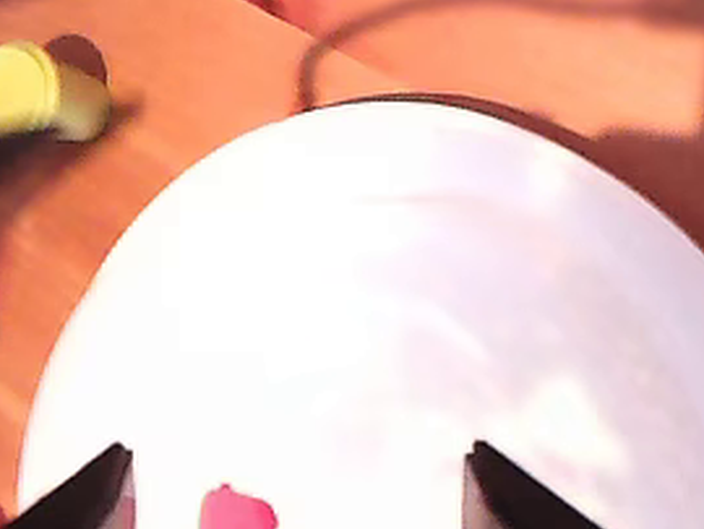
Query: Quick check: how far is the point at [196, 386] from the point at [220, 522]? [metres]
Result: 0.037 metres
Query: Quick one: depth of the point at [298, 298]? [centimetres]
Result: 30.7 centimetres
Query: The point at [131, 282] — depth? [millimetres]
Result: 318 millimetres
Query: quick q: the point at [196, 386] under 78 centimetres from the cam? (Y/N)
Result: Y
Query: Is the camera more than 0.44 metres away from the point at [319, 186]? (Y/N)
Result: N
